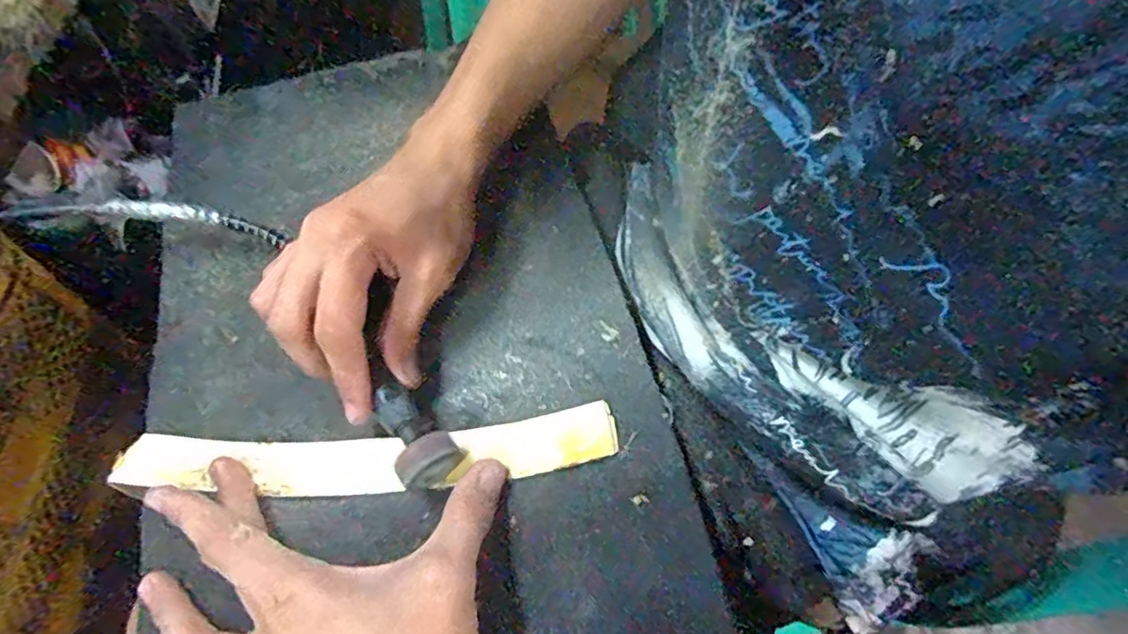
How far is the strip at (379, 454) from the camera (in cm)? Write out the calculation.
Opposite edges: (107, 476), (619, 437)
True size ≈ 27.4 cm
Size in the image = √((619 - 107)² + (476 - 437)²) = 513 px
Focal length ≈ 590 px
Distance from the camera = focal length × true size / size in the image = 590 × 27.4 / 513 = 31.5 cm
